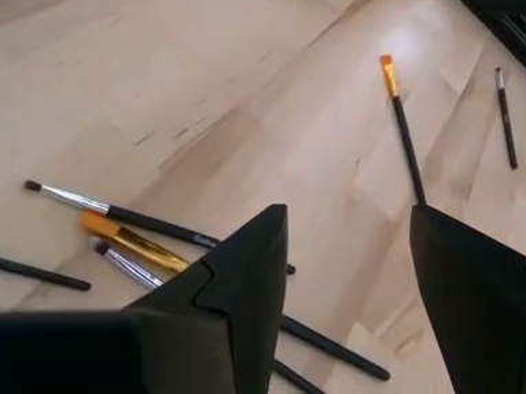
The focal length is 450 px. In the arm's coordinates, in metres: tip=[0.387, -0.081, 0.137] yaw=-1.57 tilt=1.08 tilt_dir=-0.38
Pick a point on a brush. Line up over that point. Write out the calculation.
Brush: pixel (120, 214)
Where the gripper would land: (164, 336)
Offset right in the image ≈ -0.033 m
Offset up in the image ≈ 0.051 m
Image right, in the arm's axes = (cos(yaw), sin(yaw)) = (cos(-1.57), sin(-1.57)) = (0.001, -1.000)
Image up, in the arm's axes = (-sin(yaw), cos(yaw)) = (1.000, 0.001)
Move = offset right × image right + offset up × image up = -0.033 × (0.001, -1.000) + 0.051 × (1.000, 0.001) = (0.051, 0.033) m
New position = tip + move = (0.387, -0.081) + (0.051, 0.033) = (0.438, -0.048) m
Length of the move = √(0.051² + 0.033²) = 0.061 m
Lined up before the move (within 0.02 m)? 0.061 ≥ 0.02, so no
